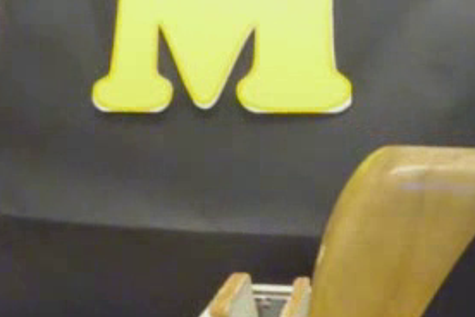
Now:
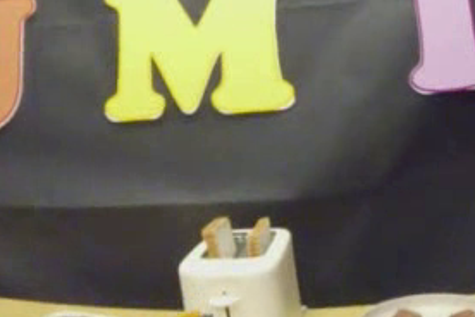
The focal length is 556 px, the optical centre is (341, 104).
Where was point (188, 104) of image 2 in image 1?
[204, 95]
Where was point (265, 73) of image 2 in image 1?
[313, 60]
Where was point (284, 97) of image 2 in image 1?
[337, 95]
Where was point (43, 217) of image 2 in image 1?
[8, 230]
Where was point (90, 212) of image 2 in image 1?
[66, 229]
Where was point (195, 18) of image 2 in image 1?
out of view
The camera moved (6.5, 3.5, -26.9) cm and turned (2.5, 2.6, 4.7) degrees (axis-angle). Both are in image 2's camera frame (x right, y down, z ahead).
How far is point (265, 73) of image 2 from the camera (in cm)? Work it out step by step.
In image 1: (313, 60)
Lens distortion: too large to triangulate
Depth by eye ≈ 100.6 cm
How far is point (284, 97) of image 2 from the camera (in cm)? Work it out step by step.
In image 1: (337, 95)
Lens distortion: small
Without the rotation = (337, 95) rotated by (-2.5, -2.6, -4.7) degrees = (312, 121)
Parallax in x = 312 − 284 = 28 px
Pixels from centre = 312 − 341 = -29 px
Depth = (focal length × move right − pixels from centre × move ahead) / parallax = (556 × 6.5 − (-29) × (-26.9)) / 28 = (3614 − 780.1) / 28 = 2833.9 / 28 = 101.2 cm
